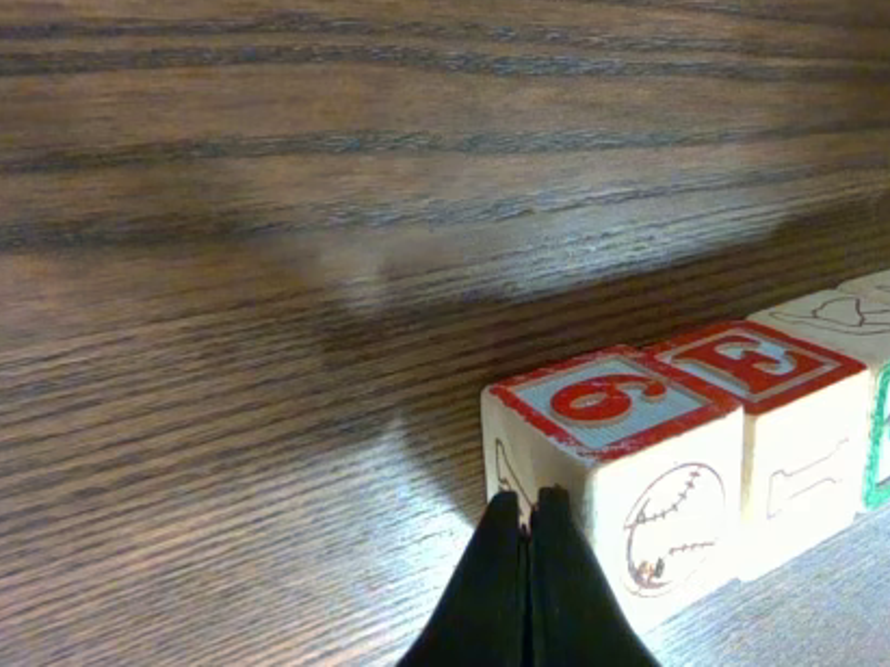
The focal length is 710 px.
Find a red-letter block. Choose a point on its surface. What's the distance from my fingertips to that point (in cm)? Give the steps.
Where the fingertips would meet: pixel (527, 527), depth ≈ 9.5 cm
Red-letter block: pixel (611, 427), depth ≈ 9.9 cm
Ahead = object depth - fingertip depth = 9.9 - 9.5 = 0.4 cm
Right of the fingertips ≈ 1.2 cm
Down from the fingertips ≈ -1.3 cm
Distance = sqrt(ahead^2 + right^2 + down^2) = sqrt(0.4^2 + 1.2^2 + (-1.3)^2) = 1.8 cm
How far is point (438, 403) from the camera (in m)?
0.110
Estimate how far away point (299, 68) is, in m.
0.088
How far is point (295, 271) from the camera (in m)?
0.093
